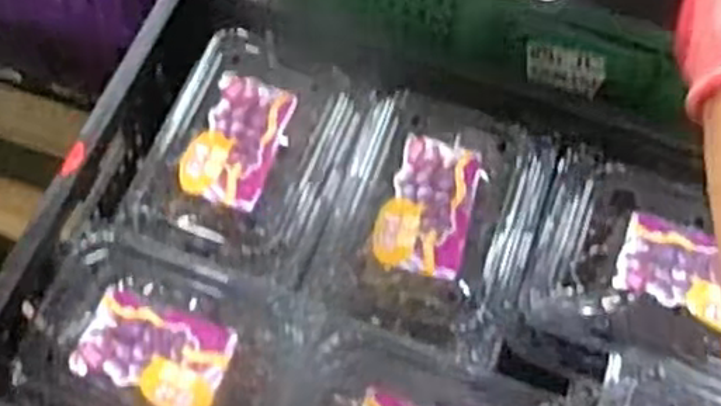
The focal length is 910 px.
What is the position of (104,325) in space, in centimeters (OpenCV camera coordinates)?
(-18.3, 8.7, 64.6)

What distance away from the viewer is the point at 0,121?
58.05 inches

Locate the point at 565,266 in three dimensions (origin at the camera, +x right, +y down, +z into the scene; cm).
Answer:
(15.5, 4.8, 70.8)

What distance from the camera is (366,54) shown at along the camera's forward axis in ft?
2.941

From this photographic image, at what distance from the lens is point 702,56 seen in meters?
0.457

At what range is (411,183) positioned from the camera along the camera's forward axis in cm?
70.6

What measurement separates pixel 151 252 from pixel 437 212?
0.225m

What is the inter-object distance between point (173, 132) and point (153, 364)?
0.646ft

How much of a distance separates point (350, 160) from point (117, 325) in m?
0.224

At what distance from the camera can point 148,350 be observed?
644 millimetres

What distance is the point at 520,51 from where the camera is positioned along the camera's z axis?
86.5cm

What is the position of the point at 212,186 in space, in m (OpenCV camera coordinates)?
(-0.115, -0.013, 0.703)

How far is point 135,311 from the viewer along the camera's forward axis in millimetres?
648

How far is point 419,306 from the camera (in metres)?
0.716

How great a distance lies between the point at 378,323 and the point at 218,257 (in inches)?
5.43

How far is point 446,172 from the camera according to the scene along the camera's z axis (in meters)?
0.707
